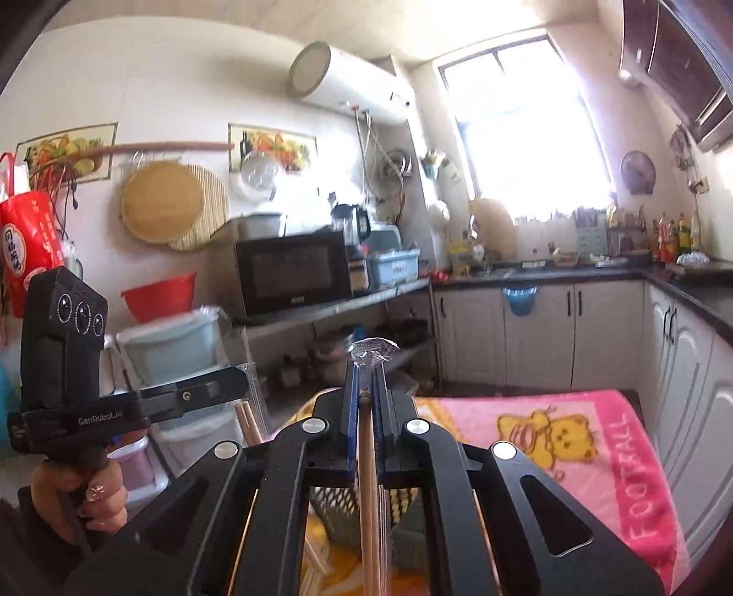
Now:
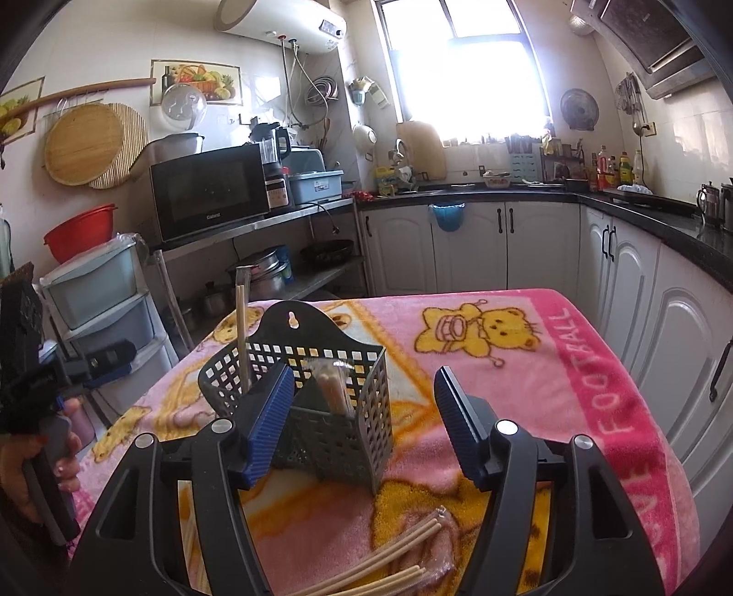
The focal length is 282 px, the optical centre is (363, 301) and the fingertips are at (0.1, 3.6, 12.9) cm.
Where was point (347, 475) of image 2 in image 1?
[425, 570]
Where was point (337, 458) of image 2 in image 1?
[420, 558]
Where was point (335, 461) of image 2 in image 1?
[417, 560]
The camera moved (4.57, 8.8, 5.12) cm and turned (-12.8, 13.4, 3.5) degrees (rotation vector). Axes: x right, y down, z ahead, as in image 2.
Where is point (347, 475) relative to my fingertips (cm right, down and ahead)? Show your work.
Same point in image 1: (425, 570)
Lens distortion: too large to triangulate
Depth by eye ≈ 22.1 cm
Right of the camera ≈ -1.5 cm
Down from the camera ≈ 15.8 cm
From the fingertips = (right, down, depth) - fingertips = (-1.5, 15.8, 22.1) - (0.1, 3.6, 12.9) = (-1.6, 12.2, 9.2) cm
Would the fingertips close on that exact spot? no
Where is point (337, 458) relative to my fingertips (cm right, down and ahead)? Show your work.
Same point in image 1: (420, 558)
Lens distortion: too large to triangulate
Depth by eye ≈ 21.2 cm
Right of the camera ≈ -2.2 cm
Down from the camera ≈ 13.3 cm
From the fingertips = (right, down, depth) - fingertips = (-2.2, 13.3, 21.2) - (0.1, 3.6, 12.9) = (-2.3, 9.7, 8.3) cm
Would the fingertips close on that exact spot? no
